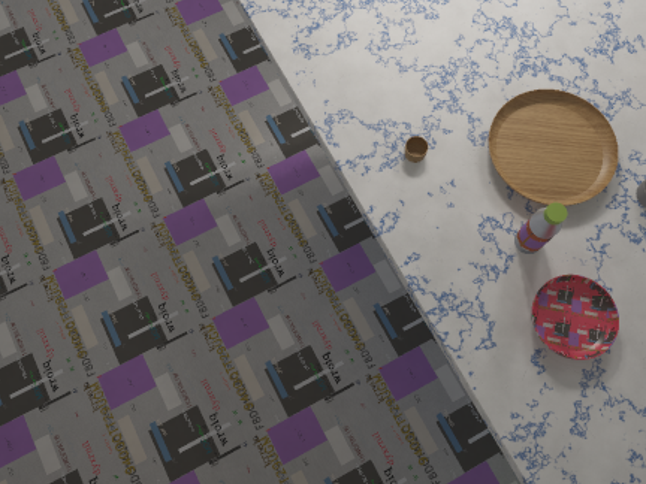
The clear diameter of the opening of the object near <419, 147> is 3.6 centimetres.
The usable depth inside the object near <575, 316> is 2.1 centimetres.
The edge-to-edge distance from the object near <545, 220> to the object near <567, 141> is 3.8 centimetres.
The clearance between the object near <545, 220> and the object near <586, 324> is 5.1 centimetres.
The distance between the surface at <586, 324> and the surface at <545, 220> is 19.4 centimetres.
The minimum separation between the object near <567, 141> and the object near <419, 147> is 10.1 centimetres.
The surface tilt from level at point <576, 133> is 0 degrees.
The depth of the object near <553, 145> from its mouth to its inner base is 1.9 centimetres.
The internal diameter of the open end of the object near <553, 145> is 21.6 centimetres.
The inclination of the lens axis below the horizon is 71 degrees.
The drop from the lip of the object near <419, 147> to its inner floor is 2.0 centimetres.
